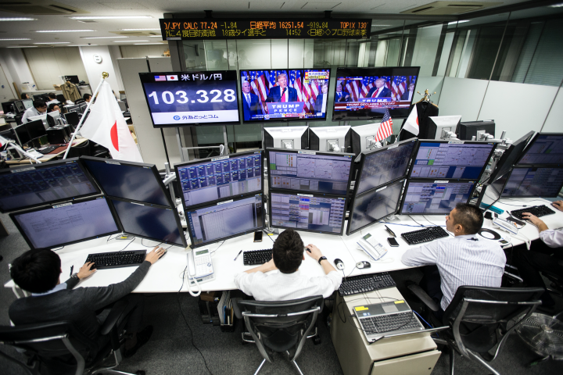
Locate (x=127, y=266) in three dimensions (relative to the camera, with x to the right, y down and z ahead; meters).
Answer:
(-1.14, 0.59, 1.86)

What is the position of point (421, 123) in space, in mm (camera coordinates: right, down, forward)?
(2116, -961, 3787)

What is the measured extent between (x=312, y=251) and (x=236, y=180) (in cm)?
78

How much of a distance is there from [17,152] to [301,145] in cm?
522

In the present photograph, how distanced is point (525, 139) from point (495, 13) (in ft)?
11.8

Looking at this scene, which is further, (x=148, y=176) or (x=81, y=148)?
(x=81, y=148)

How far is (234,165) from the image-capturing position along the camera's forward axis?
1.78 meters

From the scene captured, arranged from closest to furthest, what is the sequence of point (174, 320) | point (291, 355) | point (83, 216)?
1. point (291, 355)
2. point (83, 216)
3. point (174, 320)

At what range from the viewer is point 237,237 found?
2.16 meters

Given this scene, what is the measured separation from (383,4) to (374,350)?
4.62 m

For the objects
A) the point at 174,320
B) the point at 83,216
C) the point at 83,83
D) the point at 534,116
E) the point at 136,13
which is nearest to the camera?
the point at 83,216

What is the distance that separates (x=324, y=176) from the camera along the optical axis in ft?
6.11

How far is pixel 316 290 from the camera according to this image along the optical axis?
1.43m

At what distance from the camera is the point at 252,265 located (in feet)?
6.13

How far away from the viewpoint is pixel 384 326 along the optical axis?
1570 millimetres

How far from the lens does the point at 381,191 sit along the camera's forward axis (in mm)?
2092

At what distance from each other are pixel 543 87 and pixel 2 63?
1681 centimetres

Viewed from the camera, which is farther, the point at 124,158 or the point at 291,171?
the point at 124,158

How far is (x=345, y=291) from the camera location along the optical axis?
5.73 feet

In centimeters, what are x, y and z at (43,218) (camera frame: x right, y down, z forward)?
(-175, 23, 185)

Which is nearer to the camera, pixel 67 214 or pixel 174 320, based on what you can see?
pixel 67 214

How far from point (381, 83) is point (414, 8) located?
124 cm

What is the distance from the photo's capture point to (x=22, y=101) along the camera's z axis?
7.29 metres
